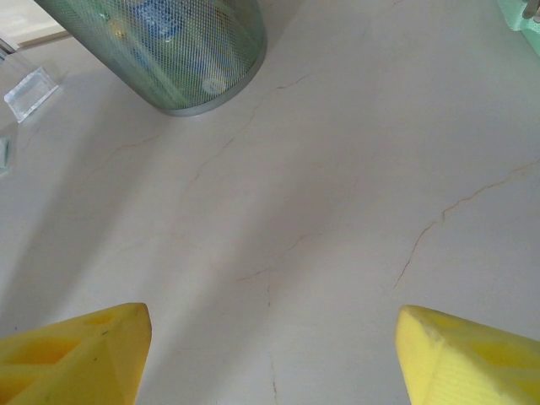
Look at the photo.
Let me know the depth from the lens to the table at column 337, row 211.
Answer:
Roughly 35.0 cm from the viewpoint.
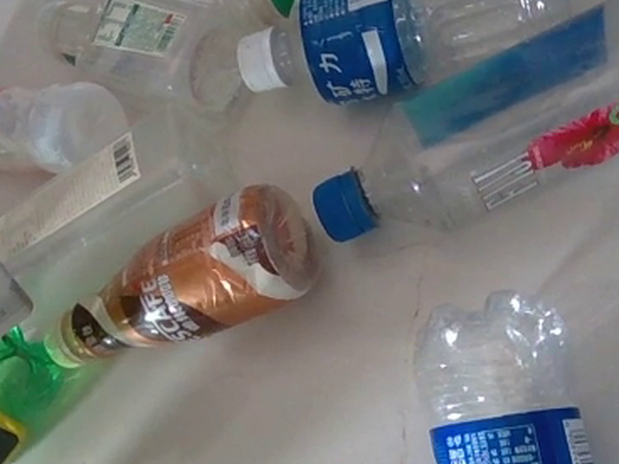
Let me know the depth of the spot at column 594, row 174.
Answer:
Roughly 30.5 cm from the viewpoint.
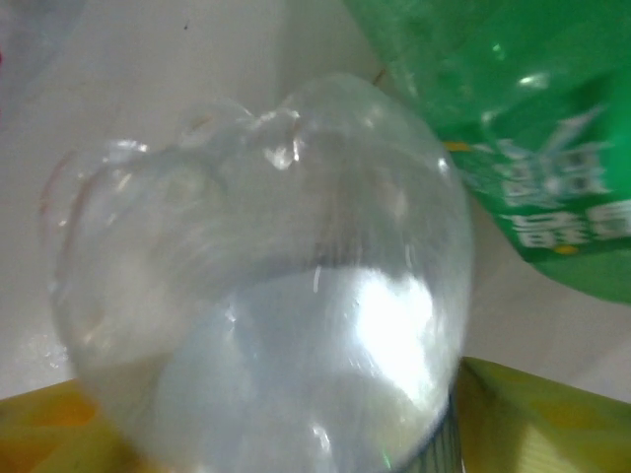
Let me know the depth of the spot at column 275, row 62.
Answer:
Roughly 8.5 cm from the viewpoint.
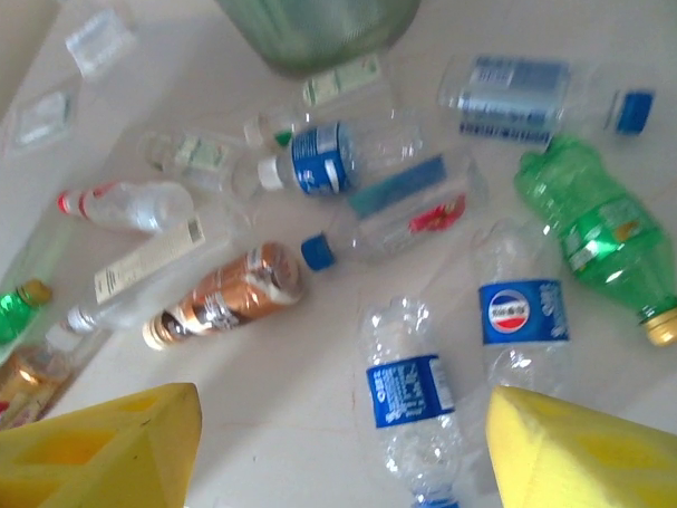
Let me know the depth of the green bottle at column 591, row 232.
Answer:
Roughly 29.1 cm from the viewpoint.
